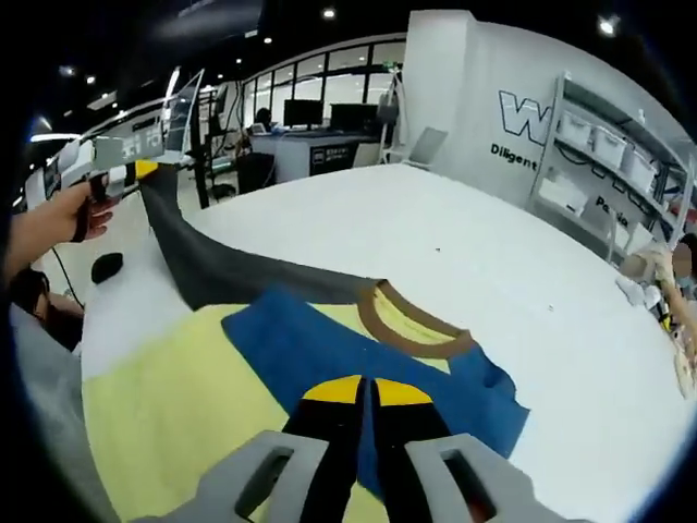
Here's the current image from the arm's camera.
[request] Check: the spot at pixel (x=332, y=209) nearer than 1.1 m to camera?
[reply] Yes
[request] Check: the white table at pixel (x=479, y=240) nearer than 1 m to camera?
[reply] Yes
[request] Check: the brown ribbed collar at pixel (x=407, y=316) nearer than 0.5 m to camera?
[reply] Yes
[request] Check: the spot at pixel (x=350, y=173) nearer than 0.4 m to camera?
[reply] No
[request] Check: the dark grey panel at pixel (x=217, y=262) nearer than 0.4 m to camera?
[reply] Yes
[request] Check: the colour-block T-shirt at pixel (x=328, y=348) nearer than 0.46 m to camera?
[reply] Yes
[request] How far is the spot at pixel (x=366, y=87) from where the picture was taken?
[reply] Roughly 2.771 m
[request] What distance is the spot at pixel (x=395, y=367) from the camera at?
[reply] Roughly 0.194 m
